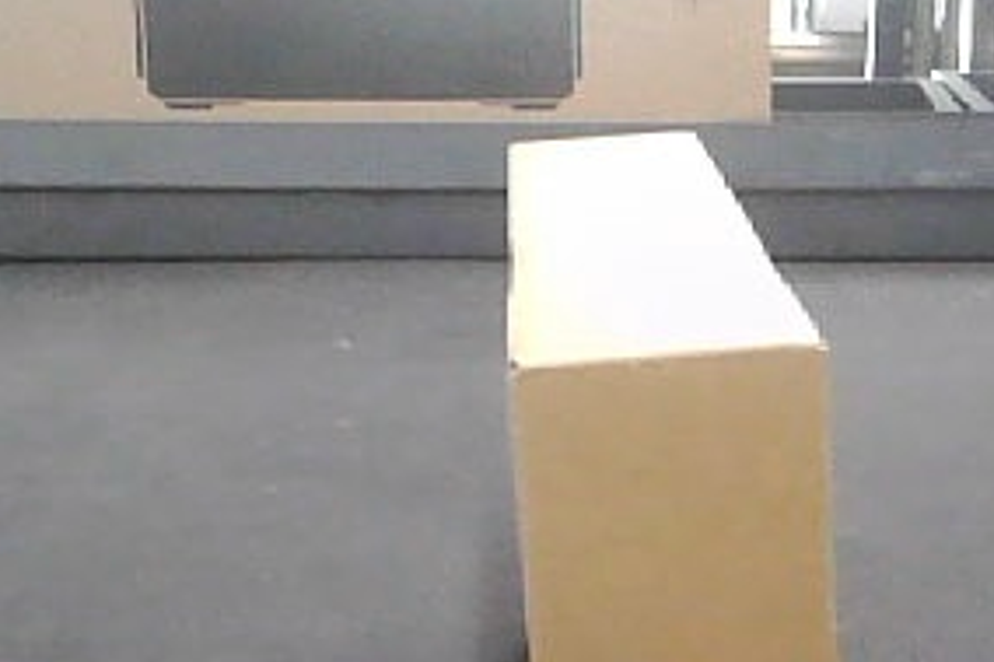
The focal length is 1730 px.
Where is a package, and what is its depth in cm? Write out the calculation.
Position in the image: (673, 383)
Endpoints: (519, 515), (827, 502)
Apparent span = sqrt((827 - 519)**2 + (515 - 502)**2) = 308 px
Actual span ~ 5.2 cm
Distance = focal length * actual span / apparent span = 1730 * 5.2 / 308 = 29.2 cm
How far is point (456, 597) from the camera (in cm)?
55.2
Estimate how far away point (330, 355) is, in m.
0.810
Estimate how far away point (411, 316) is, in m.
0.866
